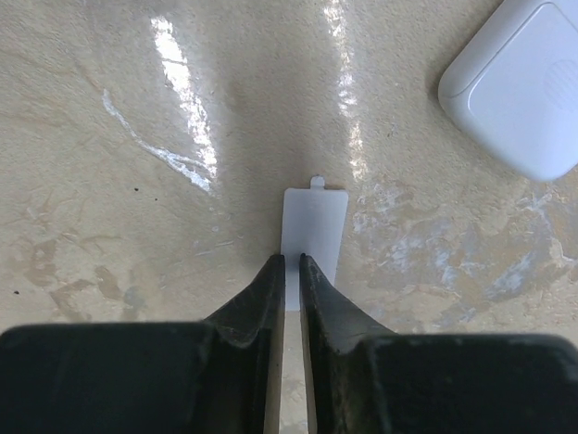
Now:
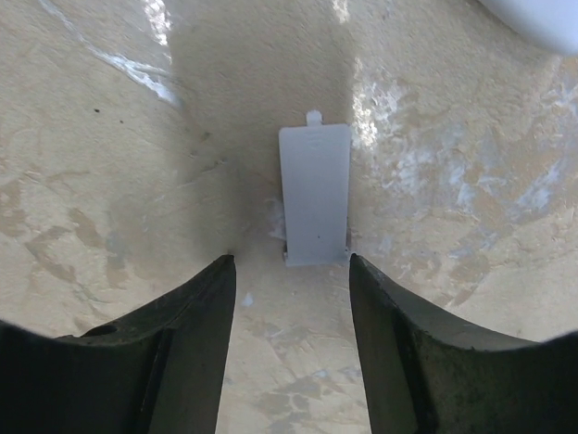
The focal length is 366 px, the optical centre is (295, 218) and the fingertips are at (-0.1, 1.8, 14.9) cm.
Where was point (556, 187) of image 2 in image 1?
[527, 273]
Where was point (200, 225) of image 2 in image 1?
[212, 287]
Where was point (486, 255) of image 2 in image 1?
[465, 326]
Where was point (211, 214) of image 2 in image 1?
[223, 278]
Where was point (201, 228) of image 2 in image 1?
[212, 289]
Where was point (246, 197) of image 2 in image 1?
[256, 266]
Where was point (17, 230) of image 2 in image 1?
[45, 281]
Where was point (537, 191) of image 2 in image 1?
[511, 275]
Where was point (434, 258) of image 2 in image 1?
[419, 326]
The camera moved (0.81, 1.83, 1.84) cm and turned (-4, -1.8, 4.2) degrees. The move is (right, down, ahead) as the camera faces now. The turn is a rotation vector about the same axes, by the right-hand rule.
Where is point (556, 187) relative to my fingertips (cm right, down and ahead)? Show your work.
Same point in image 1: (527, 273)
Lens distortion: small
Corrected for the turn = (527, 273) rotated by (4, 1.8, -4.2) degrees = (544, 230)
Parallax in y = 230 − 187 = 43 px
Pixels from centre = 230 − 218 = 12 px
Depth = (focal length × move down − pixels from centre × move ahead) / parallax = (366 × 1.83 − 12 × 1.84) / 43 = (669.78 − 22.08) / 43 = 647.7 / 43 = 15.1 cm
Right of the camera = (x − centre x) × depth / focal length = (556 − 295) × 15.1 / 366 = 10.8 cm
Down from the camera = (y − centre y) × depth / focal length = (187 − 218) × 15.1 / 366 = -1.3 cm
Offset = (right, down, depth) − fingertips = (10.8, -1.3, 15.1) − (-0.1, 1.8, 14.9) = (10.9, -3.1, 0.2) cm
Between the fingers? no
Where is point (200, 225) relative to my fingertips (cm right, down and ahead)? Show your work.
Same point in image 1: (212, 287)
Lens distortion: small
Corrected for the turn = (212, 287) rotated by (4, 1.8, -4.2) degrees = (229, 266)
Parallax in y = 266 − 225 = 41 px
Pixels from centre = 266 − 218 = 48 px
Depth = (focal length × move down − pixels from centre × move ahead) / parallax = (366 × 1.83 − 48 × 1.84) / 41 = (669.78 − 88.32) / 41 = 581.46 / 41 = 14.2 cm
Right of the camera = (x − centre x) × depth / focal length = (200 − 295) × 14.2 / 366 = -3.7 cm
Down from the camera = (y − centre y) × depth / focal length = (225 − 218) × 14.2 / 366 = 0.3 cm
Offset = (right, down, depth) − fingertips = (-3.7, 0.3, 14.2) − (-0.1, 1.8, 14.9) = (-3.6, -1.5, -0.7) cm
Between the fingers? maybe
